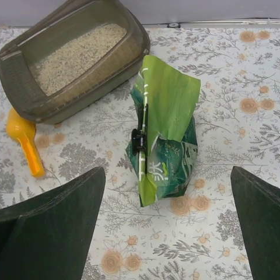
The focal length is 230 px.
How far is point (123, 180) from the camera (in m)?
0.49
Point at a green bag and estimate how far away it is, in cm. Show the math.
Location: (164, 133)
Opposite edges: (158, 199), (168, 64)
Size in pixels = sqrt((168 - 158)**2 + (199 - 64)**2) = 135 px
Actual size ~ 21.8 cm
Distance from the camera = focal length * actual size / size in pixels = 230 * 21.8 / 135 = 37.1 cm
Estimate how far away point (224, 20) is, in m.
0.63
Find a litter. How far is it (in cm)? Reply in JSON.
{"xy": [79, 50], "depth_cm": 62.5}
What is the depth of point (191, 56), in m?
0.59
